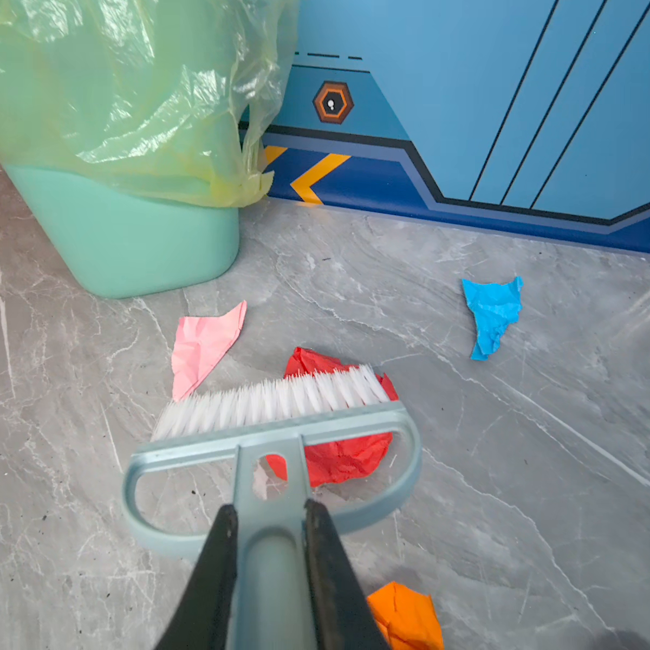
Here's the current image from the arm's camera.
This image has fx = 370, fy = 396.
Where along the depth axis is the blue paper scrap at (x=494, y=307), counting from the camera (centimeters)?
37.3 centimetres or so.
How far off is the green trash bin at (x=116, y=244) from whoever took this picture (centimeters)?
The depth is 33.1 centimetres.
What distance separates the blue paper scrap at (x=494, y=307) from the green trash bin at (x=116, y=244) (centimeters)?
Best guess: 37.5 centimetres.
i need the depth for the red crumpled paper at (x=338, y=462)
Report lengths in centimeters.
It's about 27.0 centimetres away.
